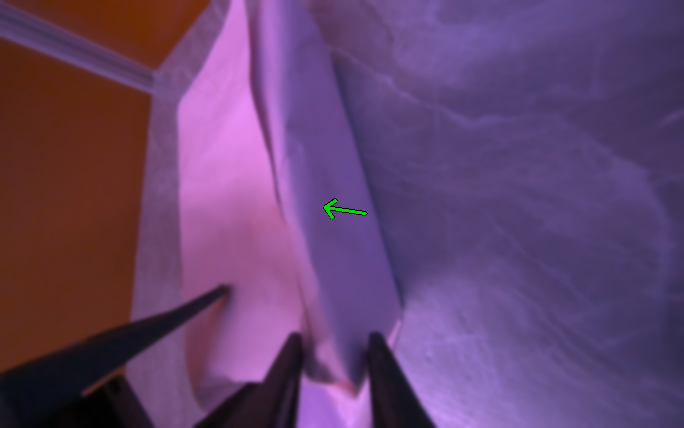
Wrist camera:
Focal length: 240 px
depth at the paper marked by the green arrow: 0.11 metres
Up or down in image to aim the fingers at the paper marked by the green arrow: Up
